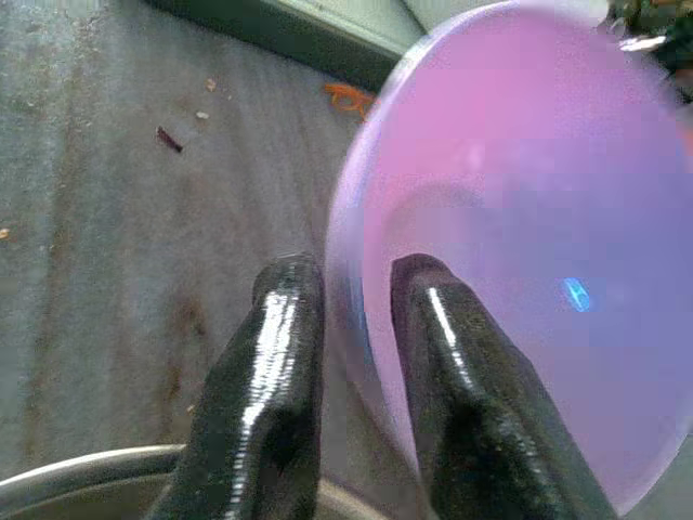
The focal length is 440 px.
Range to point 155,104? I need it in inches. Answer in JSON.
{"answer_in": 6.2}

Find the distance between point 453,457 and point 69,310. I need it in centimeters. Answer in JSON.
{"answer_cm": 10.3}

